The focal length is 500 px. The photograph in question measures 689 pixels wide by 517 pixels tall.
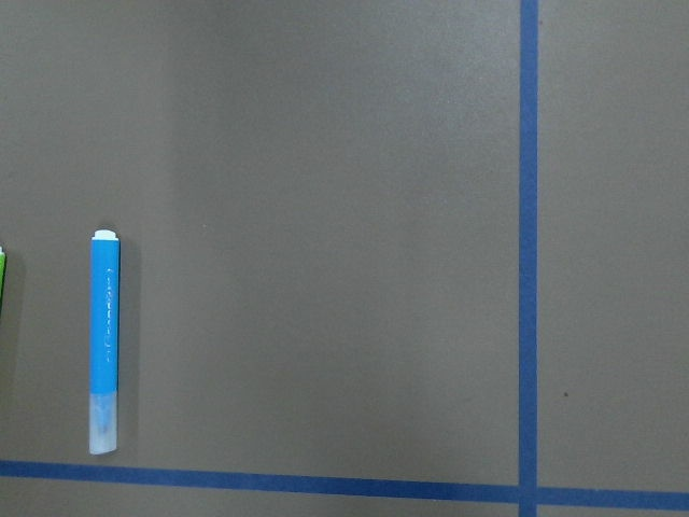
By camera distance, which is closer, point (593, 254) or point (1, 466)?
point (593, 254)

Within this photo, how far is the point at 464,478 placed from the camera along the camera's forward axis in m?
0.286

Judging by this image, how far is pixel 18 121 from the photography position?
32.2cm

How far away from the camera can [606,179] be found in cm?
28.4

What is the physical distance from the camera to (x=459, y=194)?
292mm

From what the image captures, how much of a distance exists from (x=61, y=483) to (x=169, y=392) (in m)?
0.091

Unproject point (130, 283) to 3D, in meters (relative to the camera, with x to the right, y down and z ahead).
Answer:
(-0.134, 0.017, 0.310)

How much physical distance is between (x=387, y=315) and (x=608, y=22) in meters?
0.213

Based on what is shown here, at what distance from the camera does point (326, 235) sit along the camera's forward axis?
299mm

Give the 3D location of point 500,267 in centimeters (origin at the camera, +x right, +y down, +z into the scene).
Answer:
(9.0, 0.6, 28.8)

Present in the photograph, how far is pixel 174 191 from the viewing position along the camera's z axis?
30.9cm

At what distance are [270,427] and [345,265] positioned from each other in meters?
0.107

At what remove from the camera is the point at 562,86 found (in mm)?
288

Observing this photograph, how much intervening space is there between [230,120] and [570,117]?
0.202 metres

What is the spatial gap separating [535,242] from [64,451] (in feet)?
1.035

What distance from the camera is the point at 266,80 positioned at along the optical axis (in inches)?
12.05

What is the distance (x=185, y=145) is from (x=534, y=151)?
0.691 ft

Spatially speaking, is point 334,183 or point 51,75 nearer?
point 334,183

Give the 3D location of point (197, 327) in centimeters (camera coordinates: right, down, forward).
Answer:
(-9.0, 4.4, 30.5)

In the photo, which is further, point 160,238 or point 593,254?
point 160,238

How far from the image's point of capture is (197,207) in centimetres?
30.8
